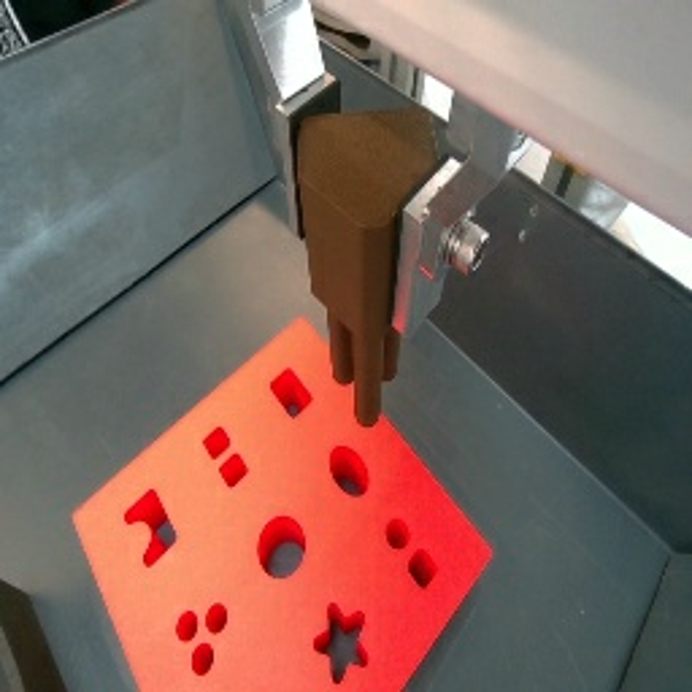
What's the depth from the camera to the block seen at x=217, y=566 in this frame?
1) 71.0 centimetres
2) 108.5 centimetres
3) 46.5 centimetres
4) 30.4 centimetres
4) 30.4 centimetres
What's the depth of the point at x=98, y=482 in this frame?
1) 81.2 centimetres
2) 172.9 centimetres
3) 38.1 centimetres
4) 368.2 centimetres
3) 38.1 centimetres
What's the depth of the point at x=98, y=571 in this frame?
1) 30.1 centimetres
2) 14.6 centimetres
1) 30.1 centimetres
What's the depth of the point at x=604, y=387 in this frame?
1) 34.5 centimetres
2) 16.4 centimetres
1) 34.5 centimetres
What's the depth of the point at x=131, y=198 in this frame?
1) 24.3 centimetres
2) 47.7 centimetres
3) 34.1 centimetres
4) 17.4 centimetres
2) 47.7 centimetres
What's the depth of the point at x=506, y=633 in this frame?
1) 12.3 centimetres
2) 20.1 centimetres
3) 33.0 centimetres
3) 33.0 centimetres
